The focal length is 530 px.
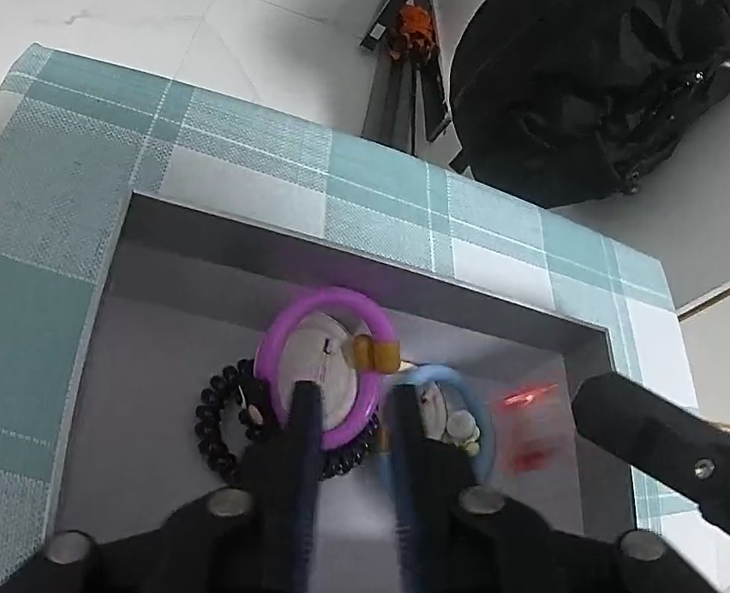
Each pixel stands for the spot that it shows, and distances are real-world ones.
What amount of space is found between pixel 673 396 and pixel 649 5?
299mm

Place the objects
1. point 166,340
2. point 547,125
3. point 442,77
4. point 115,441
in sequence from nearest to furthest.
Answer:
1. point 115,441
2. point 166,340
3. point 547,125
4. point 442,77

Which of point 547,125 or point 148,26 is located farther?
point 148,26

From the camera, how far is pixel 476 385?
0.753ft

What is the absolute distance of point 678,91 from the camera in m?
0.365

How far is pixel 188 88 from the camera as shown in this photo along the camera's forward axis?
22.7cm

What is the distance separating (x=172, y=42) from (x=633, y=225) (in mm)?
779

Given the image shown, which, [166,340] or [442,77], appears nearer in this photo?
[166,340]

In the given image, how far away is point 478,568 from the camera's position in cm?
6.9

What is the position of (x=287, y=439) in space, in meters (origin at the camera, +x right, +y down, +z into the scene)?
(-0.014, 0.027, 0.096)

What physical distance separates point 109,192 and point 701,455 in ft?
0.700

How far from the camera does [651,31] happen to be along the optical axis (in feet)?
1.122

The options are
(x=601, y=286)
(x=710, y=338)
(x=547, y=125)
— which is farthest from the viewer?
(x=710, y=338)

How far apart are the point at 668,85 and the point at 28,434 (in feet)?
1.579

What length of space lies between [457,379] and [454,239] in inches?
3.29

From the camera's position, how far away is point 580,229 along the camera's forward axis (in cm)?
33.4

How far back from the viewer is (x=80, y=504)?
0.136 meters

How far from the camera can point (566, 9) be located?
40.7 centimetres

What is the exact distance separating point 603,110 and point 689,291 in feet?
0.604

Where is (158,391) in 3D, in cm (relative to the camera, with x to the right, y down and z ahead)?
(-6.9, 3.2, 16.5)

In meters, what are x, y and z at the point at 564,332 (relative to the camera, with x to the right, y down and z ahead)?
(0.078, 0.015, 0.196)

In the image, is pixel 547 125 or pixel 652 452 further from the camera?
pixel 547 125

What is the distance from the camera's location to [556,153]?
46.2 centimetres
